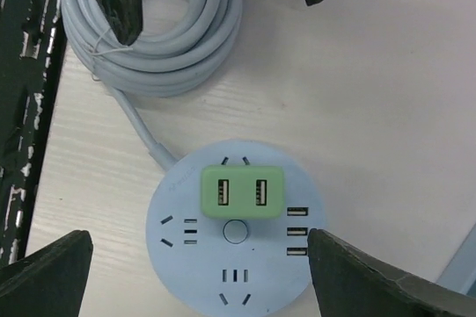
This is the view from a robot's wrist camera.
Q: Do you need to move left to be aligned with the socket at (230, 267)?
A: Nope
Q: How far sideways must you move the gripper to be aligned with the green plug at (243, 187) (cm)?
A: 2.1 cm to the right
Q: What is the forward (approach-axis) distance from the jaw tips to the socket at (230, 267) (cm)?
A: Around 2.7 cm
